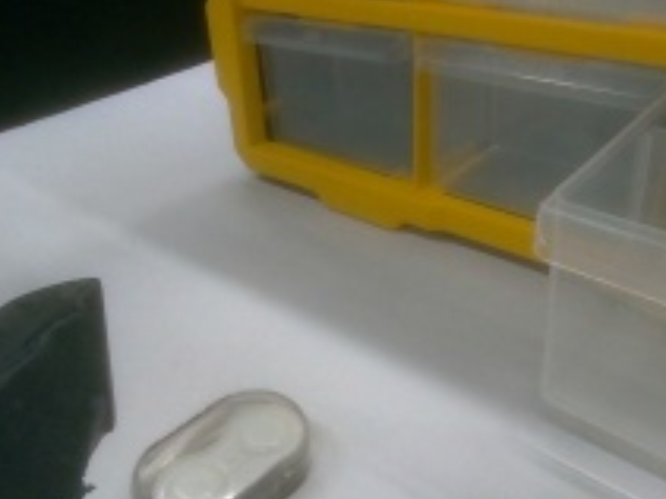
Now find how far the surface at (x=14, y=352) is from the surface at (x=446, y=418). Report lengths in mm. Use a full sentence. A straight line from the surface at (x=446, y=418) to the surface at (x=14, y=352) would be 207 mm long.
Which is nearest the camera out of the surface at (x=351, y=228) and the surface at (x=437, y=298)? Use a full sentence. Of the surface at (x=437, y=298) and the surface at (x=351, y=228), the one nearer the lens is the surface at (x=437, y=298).
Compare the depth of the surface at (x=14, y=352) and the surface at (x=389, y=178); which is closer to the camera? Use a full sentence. Comparing how far the surface at (x=14, y=352) and the surface at (x=389, y=178) are from the camera, the nearer is the surface at (x=14, y=352).
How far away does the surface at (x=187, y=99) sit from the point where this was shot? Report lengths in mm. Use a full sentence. From the lens, the surface at (x=187, y=99) is about 581 mm away.
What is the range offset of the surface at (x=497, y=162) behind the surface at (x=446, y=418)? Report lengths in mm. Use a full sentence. Behind the surface at (x=446, y=418), at a greater camera distance, sits the surface at (x=497, y=162), by 78 mm.
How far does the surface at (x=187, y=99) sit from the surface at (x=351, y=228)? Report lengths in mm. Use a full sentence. Measured in 3D, the distance from the surface at (x=351, y=228) to the surface at (x=187, y=99) is 266 mm.
